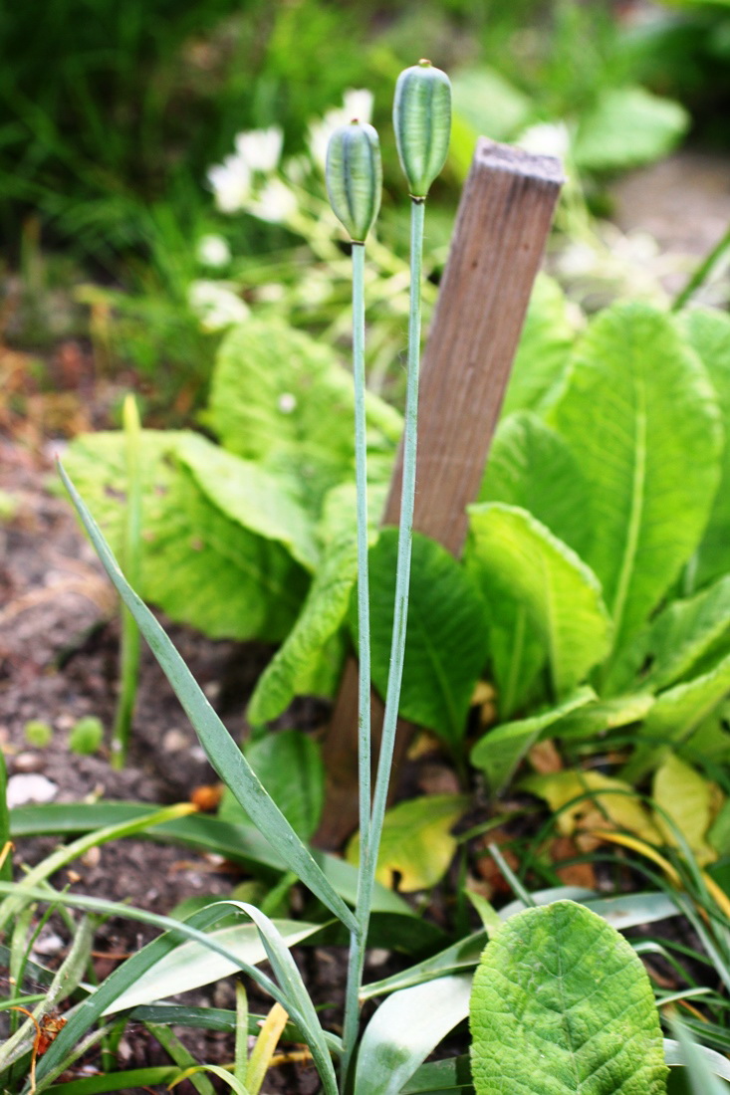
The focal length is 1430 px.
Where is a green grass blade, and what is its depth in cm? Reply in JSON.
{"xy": [213, 729], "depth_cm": 43.3}
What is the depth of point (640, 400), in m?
0.639
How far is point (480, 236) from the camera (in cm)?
54.1
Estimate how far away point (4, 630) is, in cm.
74.3
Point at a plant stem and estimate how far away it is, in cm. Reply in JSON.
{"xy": [394, 653], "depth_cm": 43.4}
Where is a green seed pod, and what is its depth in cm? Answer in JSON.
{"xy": [422, 123], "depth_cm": 38.7}
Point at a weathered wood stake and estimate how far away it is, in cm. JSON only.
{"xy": [459, 400], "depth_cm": 57.4}
